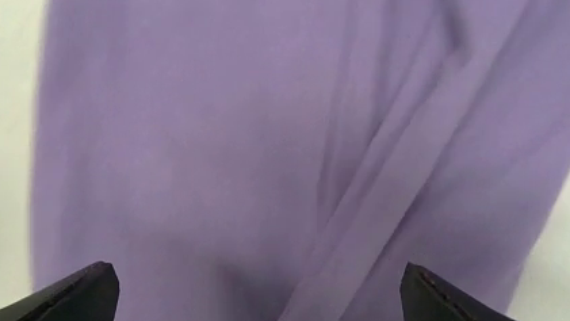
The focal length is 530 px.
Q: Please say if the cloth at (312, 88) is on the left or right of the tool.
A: Right.
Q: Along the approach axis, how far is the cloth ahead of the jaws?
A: 8.9 centimeters.
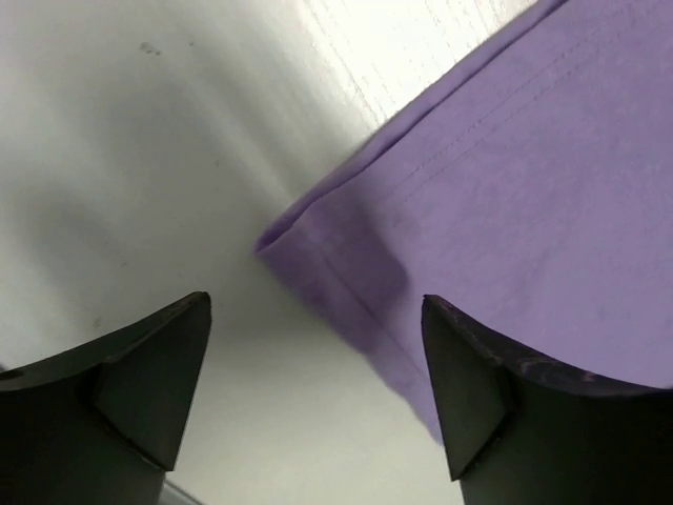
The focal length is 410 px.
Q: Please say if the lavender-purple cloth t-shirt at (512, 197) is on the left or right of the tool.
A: Right.
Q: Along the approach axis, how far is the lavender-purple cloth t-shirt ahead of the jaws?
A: 3.5 centimeters.
